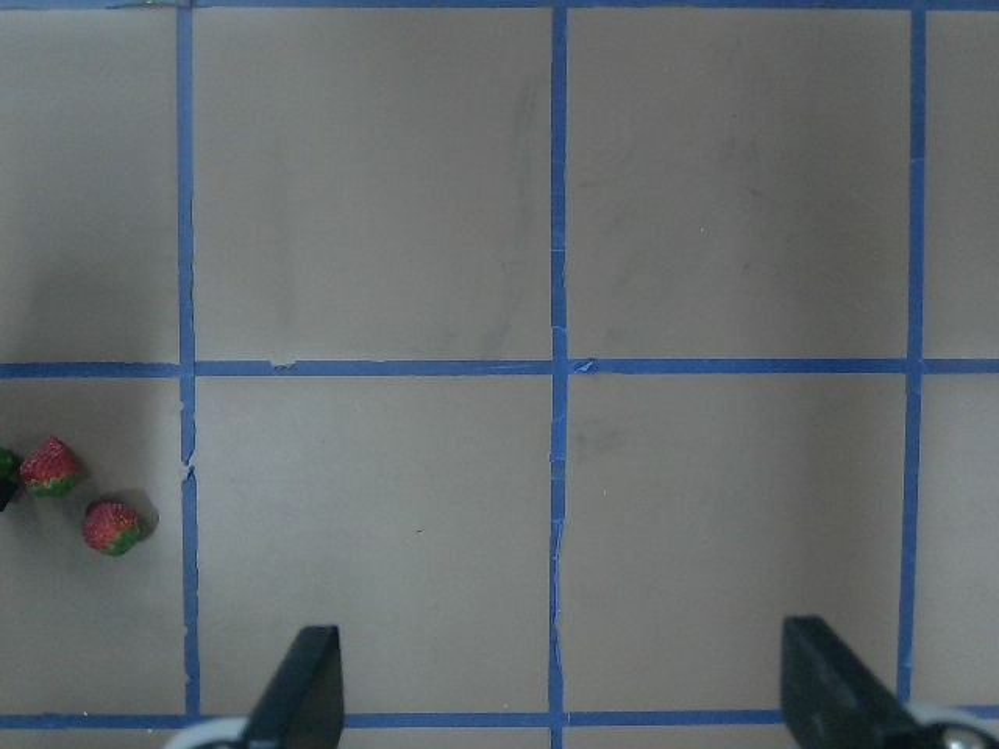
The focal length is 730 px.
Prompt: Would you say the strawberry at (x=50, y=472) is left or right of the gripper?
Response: Left.

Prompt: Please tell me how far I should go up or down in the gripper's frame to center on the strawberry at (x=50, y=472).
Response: 3.1 cm down.

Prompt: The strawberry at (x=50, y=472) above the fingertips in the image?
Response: Yes.

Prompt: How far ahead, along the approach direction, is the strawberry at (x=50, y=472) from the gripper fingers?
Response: Approx. 28.3 cm.

